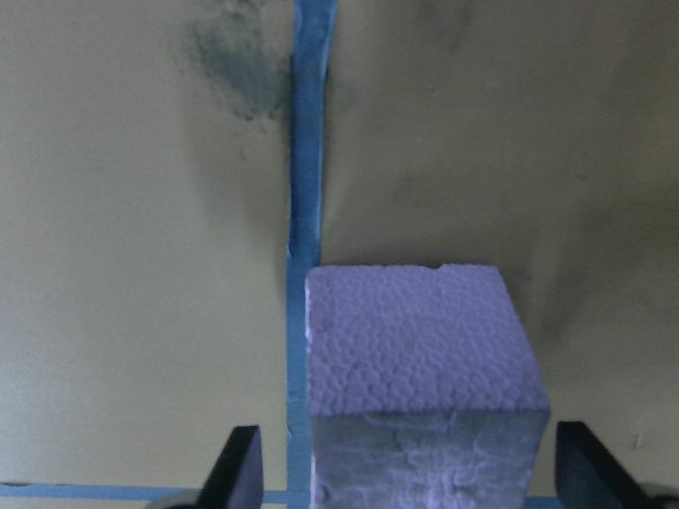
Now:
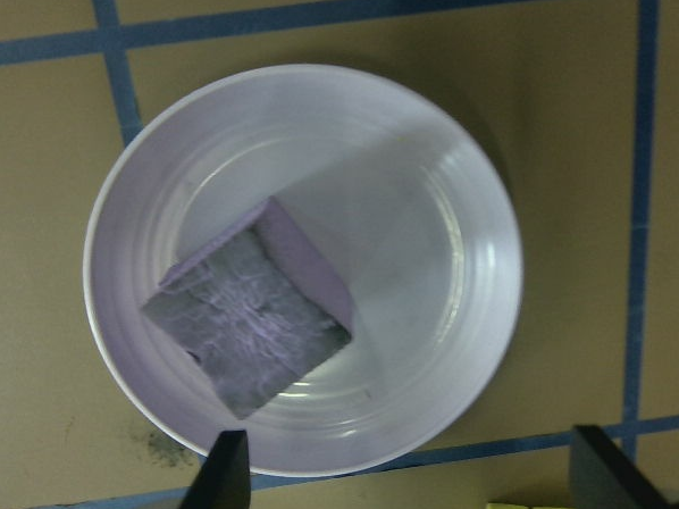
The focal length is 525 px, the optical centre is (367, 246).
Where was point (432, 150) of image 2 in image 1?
out of view
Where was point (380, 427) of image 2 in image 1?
out of view
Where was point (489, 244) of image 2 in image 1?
out of view
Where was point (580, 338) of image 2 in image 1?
out of view
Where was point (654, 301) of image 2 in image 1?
out of view
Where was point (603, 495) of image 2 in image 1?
on the gripper
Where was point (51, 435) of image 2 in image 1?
out of view
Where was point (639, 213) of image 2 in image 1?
out of view
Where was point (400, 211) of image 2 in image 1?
out of view
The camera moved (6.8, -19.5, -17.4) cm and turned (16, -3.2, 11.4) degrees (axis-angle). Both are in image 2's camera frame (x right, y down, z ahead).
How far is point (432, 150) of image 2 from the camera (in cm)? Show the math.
Same point in image 1: out of view, so can't triangulate
Estimated depth ≈ 23.9 cm
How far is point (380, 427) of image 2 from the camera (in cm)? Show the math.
Same point in image 1: out of view, so can't triangulate
Estimated depth ≈ 27.8 cm
